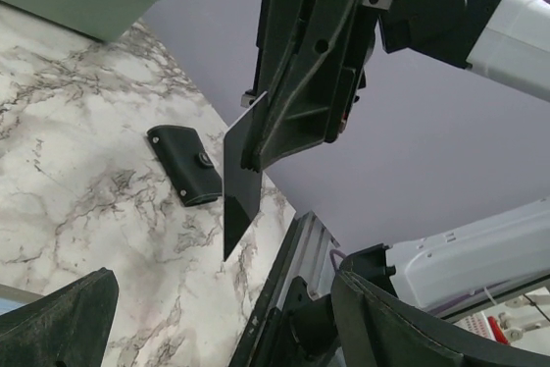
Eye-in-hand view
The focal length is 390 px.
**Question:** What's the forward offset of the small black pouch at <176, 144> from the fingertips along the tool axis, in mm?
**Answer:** 302

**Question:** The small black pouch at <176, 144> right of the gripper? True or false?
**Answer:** False

